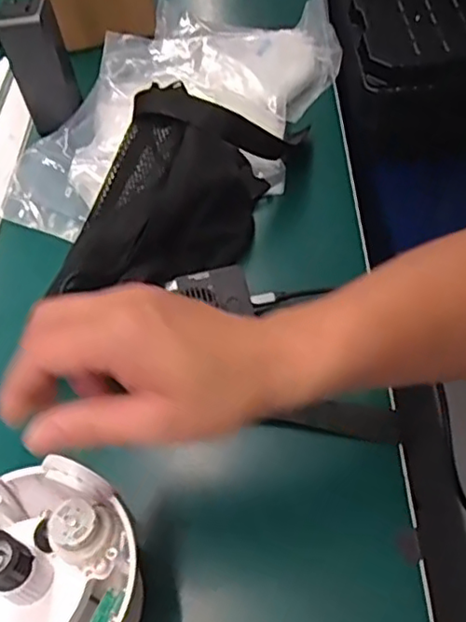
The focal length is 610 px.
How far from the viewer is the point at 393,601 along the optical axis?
1.188 feet

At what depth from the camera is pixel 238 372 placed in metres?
0.29

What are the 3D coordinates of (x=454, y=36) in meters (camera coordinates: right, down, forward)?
(0.274, -0.339, 0.768)

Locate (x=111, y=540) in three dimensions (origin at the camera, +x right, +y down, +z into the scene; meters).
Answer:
(-0.064, 0.120, 0.318)

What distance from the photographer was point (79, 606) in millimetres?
315

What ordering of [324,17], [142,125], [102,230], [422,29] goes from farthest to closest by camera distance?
[422,29] > [324,17] > [142,125] > [102,230]

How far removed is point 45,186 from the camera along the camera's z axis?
0.60 m

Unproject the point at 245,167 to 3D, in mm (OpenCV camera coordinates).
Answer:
(12, -132, 568)

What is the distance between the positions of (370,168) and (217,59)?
295 mm

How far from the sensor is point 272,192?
0.59 meters

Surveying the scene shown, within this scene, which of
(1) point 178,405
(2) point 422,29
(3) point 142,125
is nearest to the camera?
(1) point 178,405

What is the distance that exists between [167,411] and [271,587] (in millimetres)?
176

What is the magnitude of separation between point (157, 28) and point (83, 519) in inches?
23.44

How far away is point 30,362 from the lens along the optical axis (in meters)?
0.28

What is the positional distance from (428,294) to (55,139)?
451 millimetres

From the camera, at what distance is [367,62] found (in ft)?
2.41

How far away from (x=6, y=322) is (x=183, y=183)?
7.39 inches

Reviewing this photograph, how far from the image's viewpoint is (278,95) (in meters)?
0.64

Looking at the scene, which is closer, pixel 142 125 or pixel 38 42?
pixel 142 125

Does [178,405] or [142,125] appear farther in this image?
[142,125]

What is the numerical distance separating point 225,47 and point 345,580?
1.809 feet

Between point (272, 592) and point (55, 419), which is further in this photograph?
point (272, 592)

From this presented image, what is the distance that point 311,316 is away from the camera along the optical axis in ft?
1.05
